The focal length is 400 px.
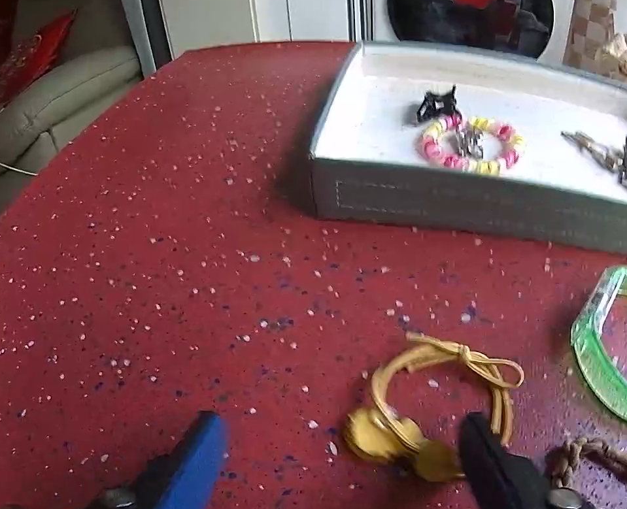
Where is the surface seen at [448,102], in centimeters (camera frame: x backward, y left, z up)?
(-25.4, -9.0, 10.8)

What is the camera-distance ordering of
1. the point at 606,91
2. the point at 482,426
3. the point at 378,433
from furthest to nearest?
the point at 606,91 → the point at 378,433 → the point at 482,426

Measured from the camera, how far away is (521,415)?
12.1 centimetres

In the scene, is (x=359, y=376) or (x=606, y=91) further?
(x=606, y=91)

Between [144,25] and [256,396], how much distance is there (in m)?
1.156

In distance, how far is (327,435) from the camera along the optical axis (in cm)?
12.6

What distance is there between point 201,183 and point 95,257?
7.8cm

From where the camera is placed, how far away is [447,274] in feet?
0.561

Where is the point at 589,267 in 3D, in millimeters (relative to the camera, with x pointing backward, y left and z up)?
(-166, -136, -2)

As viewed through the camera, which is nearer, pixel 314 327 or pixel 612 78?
pixel 314 327

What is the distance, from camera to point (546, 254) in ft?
0.571

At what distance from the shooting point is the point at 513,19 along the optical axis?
3.063 ft

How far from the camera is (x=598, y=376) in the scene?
0.118 metres

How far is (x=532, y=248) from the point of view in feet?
0.584

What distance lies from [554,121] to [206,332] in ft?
0.961

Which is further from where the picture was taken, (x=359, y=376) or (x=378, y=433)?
(x=359, y=376)

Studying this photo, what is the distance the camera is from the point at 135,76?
3.420ft

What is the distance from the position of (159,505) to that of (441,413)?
0.098 m

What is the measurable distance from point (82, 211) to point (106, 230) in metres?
0.043

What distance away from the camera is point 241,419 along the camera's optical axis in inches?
5.23

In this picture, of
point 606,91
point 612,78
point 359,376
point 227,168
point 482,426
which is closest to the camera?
point 482,426

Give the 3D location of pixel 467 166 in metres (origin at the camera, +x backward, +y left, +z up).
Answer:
(-0.213, -0.086, 0.051)

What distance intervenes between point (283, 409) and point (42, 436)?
0.109 metres
